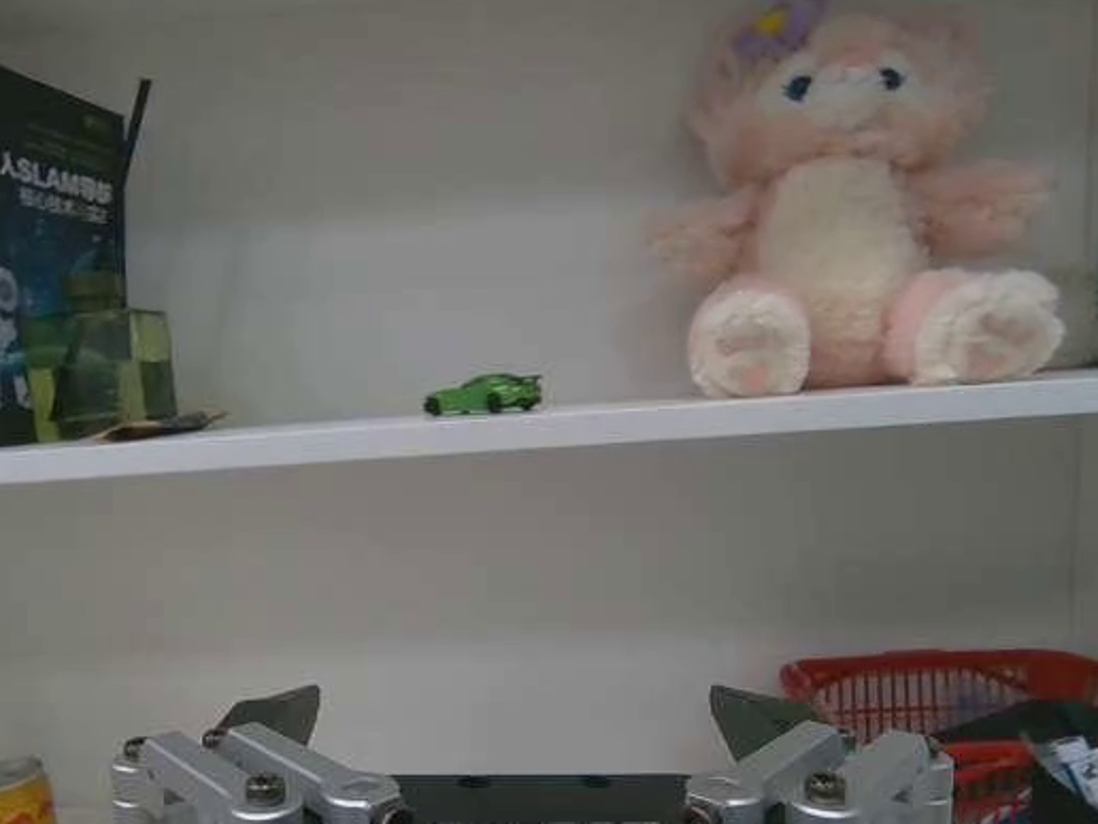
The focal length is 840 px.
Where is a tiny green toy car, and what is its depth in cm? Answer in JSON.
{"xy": [481, 392], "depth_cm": 52.5}
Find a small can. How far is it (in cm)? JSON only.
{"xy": [15, 822], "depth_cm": 63.1}
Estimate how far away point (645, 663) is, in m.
0.72
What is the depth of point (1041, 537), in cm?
68.6
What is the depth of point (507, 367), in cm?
69.5
